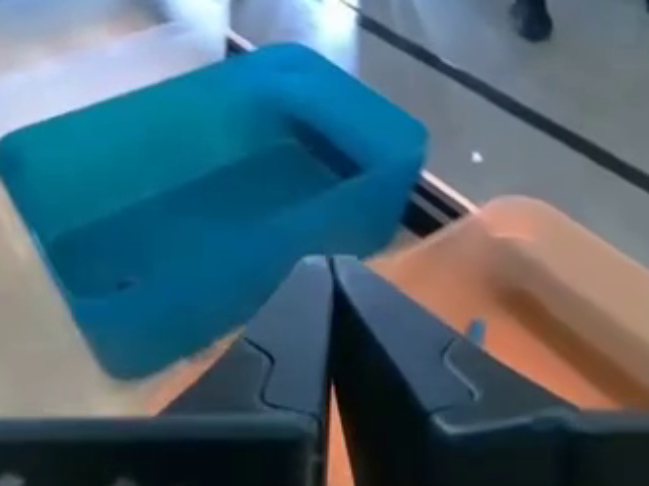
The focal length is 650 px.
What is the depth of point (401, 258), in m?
0.243
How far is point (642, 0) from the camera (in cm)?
252.1
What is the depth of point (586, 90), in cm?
203.0
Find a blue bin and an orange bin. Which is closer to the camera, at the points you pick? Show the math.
Blue bin: pixel (237, 169), depth ≈ 38.7 cm
Orange bin: pixel (612, 340), depth ≈ 26.3 cm
Comparison: 26.3 < 38.7
Answer: orange bin
